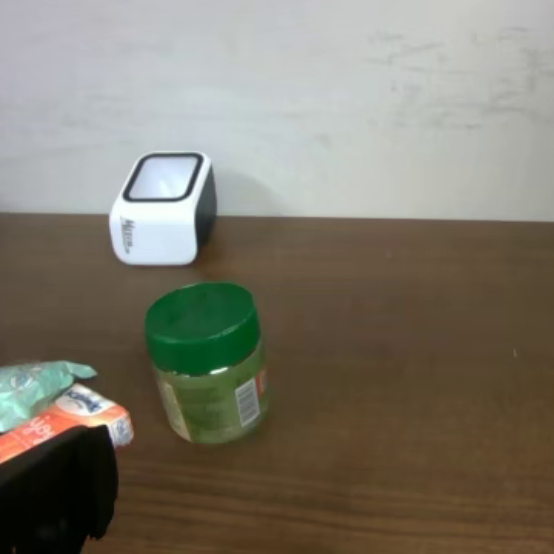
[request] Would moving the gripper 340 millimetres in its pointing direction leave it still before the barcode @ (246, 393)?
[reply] No
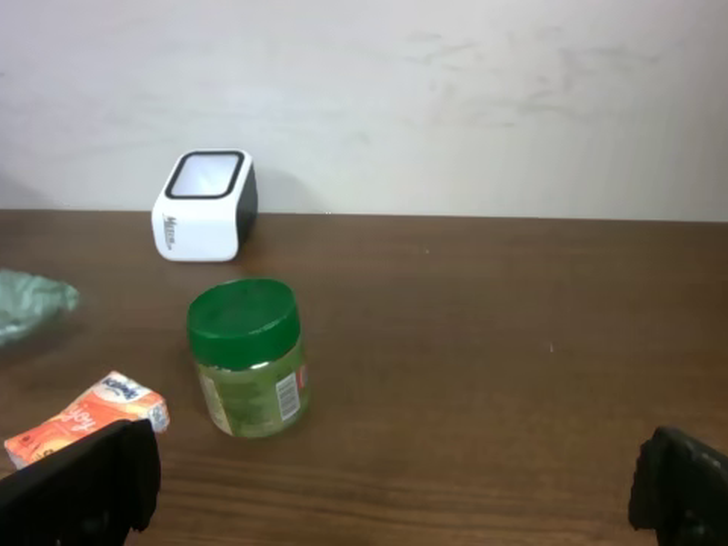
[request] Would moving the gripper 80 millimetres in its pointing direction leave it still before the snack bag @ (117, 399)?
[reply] Yes
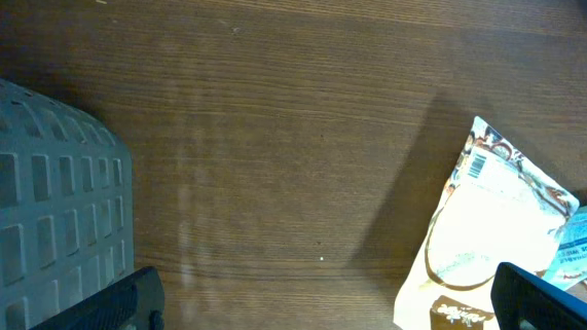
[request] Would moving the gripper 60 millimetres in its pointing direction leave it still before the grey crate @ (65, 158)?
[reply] Yes
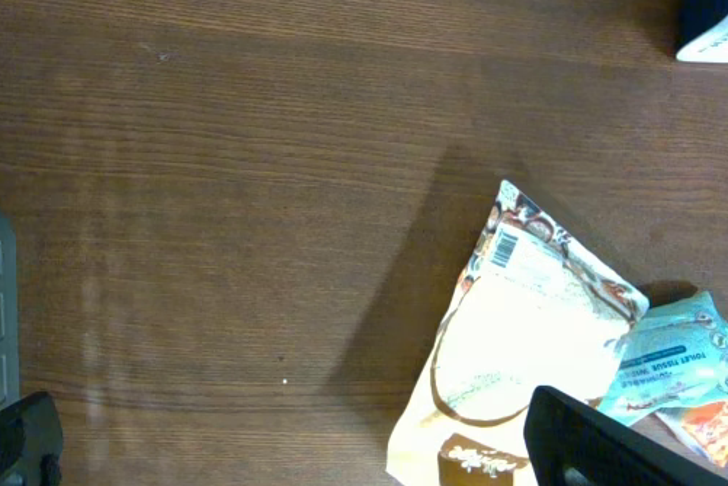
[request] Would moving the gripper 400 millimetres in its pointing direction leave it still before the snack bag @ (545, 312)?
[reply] No
